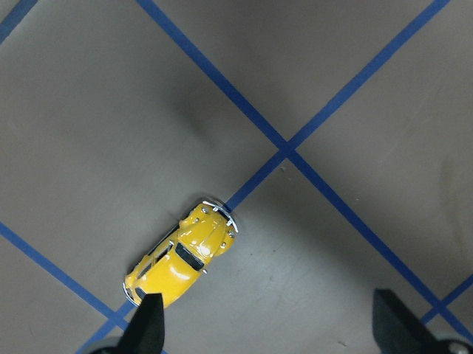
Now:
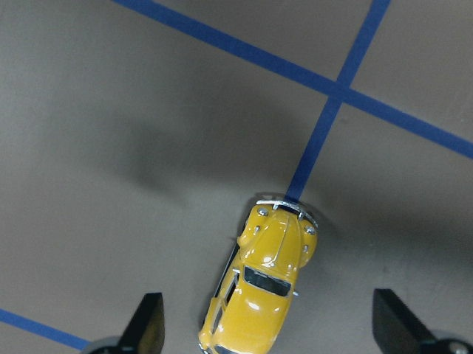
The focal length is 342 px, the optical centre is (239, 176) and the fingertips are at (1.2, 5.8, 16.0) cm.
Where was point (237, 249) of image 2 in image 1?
[177, 228]
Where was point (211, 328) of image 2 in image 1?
[137, 275]
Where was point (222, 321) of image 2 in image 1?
[147, 273]
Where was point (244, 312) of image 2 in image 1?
[165, 272]
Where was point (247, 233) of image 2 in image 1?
[189, 220]
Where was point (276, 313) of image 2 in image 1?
[186, 281]
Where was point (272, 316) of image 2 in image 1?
[183, 281]
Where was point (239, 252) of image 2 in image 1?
[178, 231]
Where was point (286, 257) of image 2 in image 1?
[208, 246]
